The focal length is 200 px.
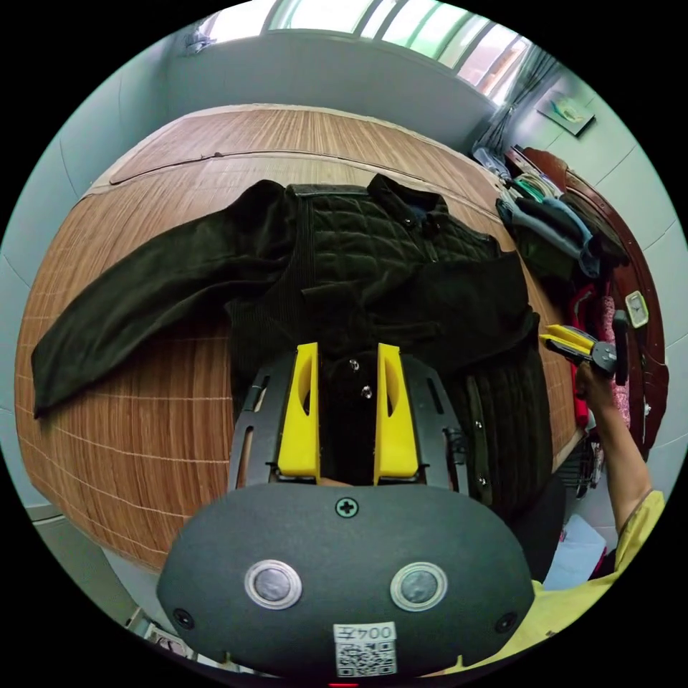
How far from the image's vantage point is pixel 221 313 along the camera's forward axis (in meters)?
0.221

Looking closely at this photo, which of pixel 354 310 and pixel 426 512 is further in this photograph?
pixel 354 310

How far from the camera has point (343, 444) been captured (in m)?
0.207

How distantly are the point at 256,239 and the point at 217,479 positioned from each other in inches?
12.59

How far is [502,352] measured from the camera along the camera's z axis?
0.326 meters

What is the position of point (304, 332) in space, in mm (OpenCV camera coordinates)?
(-48, -19, 230)

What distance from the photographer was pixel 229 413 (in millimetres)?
198

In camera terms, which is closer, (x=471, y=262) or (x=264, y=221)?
(x=264, y=221)

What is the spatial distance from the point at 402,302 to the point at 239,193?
0.366m

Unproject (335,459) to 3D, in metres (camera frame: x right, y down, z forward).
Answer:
(-0.011, 0.118, 0.200)

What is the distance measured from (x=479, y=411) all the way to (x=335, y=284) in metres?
0.287

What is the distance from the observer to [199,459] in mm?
174

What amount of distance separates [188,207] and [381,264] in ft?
1.246

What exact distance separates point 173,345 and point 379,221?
0.388 m

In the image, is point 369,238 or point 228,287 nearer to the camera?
point 228,287

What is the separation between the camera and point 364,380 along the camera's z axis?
0.703ft

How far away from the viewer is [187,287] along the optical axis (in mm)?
208

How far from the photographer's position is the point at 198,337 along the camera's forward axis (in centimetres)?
21.2

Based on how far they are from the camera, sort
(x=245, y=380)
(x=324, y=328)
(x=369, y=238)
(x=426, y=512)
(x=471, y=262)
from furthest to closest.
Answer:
1. (x=471, y=262)
2. (x=369, y=238)
3. (x=324, y=328)
4. (x=245, y=380)
5. (x=426, y=512)

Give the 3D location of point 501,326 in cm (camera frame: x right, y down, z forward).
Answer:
(32.0, -4.7, 33.9)

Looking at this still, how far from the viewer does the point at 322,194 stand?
12.01 inches

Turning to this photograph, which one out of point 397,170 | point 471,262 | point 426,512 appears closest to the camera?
point 426,512

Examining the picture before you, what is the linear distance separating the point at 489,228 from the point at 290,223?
0.655m
